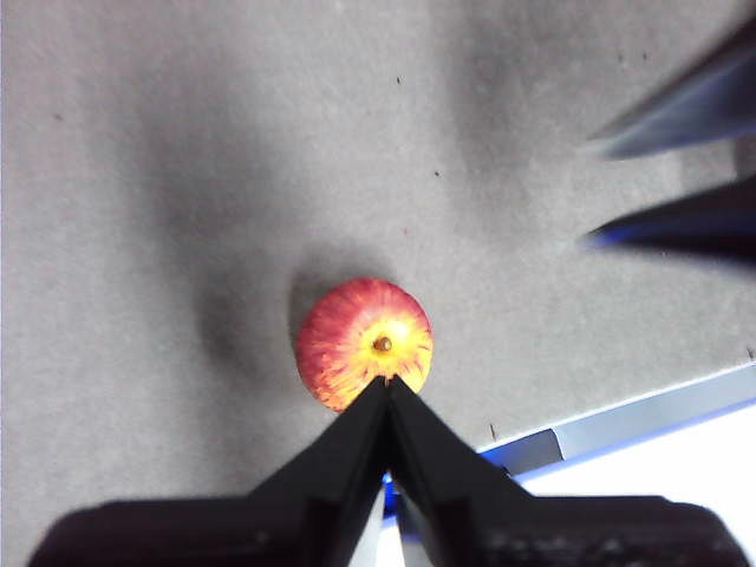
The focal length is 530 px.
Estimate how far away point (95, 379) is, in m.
0.30
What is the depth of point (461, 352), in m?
0.36
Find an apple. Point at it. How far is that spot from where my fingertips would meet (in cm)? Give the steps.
Where the fingertips would meet: pixel (391, 413), depth ≈ 12.3 cm
Apple: pixel (366, 331), depth ≈ 29.6 cm
Forward = object depth − fingertip depth = 29.6 − 12.3 = 17.3 cm
Right of the fingertips ≈ -1.2 cm
Down from the fingertips ≈ -0.4 cm
Distance = √(forward² + right² + down²) = √(17.3² + (-1.2)² + (-0.4)²) = 17.3 cm
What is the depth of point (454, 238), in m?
0.37
